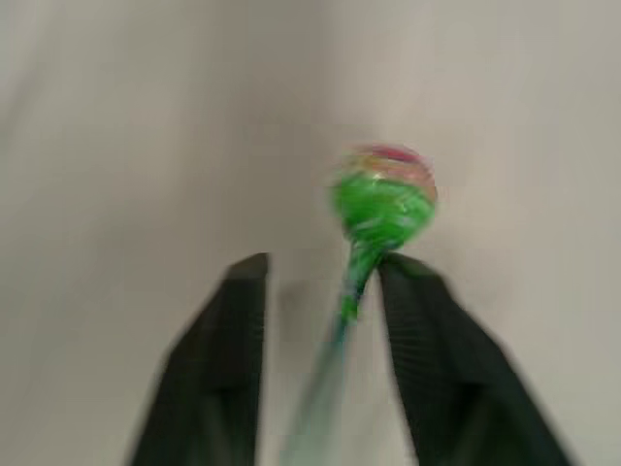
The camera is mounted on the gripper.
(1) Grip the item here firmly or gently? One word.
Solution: Gently
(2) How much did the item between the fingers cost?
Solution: I can't tell its price from the photo.
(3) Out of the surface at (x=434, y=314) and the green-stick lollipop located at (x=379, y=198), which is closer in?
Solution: The surface at (x=434, y=314)
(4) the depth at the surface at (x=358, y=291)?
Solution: 96 mm
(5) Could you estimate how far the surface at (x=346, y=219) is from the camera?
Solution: 95 mm
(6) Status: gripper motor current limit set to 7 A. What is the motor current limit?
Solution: 7 A
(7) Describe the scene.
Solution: A lollipop in a mostly green wrapper, with some pink at the top, lies on a plain pale surface. Its light stick runs down between two dark gripper fingers. The image is rather blurry, and no other objects are visible.
